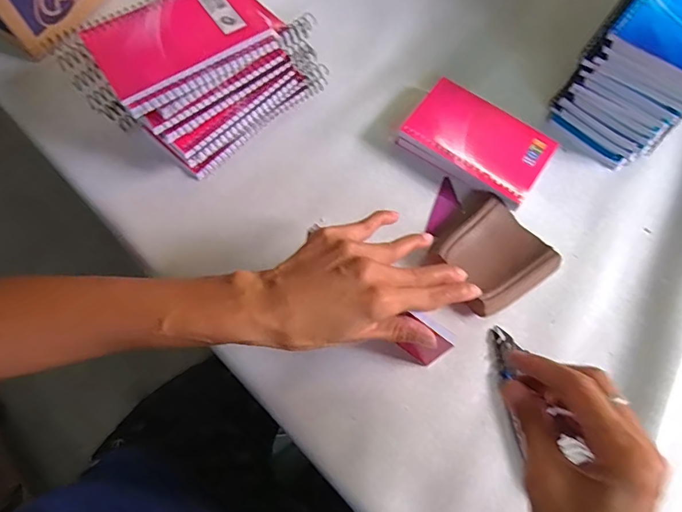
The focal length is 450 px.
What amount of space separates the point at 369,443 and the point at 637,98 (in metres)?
0.384

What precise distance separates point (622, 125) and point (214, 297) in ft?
1.342

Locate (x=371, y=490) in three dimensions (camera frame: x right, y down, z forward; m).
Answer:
(0.023, 0.181, 0.350)

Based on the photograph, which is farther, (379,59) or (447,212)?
(379,59)

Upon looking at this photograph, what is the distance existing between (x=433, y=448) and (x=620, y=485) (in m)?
0.163

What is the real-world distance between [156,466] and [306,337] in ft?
0.914

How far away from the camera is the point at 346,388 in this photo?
376mm

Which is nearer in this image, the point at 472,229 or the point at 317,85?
the point at 472,229

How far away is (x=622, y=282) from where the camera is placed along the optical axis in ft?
1.366

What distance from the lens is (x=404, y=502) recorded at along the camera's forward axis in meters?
0.346

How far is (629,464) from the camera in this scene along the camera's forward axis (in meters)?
0.216

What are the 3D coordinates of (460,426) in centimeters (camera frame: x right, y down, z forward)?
(9.7, 13.7, 36.6)

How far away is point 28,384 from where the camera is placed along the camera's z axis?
1.169 meters

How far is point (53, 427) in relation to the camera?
121.3 cm

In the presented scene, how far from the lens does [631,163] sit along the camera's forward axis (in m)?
0.461

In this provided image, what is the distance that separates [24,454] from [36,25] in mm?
1151

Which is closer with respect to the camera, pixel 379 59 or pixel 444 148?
pixel 444 148

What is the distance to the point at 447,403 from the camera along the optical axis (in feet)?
1.227

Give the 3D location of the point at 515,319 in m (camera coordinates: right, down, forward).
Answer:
(0.155, 0.056, 0.402)

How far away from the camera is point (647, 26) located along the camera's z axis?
15.01 inches

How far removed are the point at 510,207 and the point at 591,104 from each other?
0.132 metres
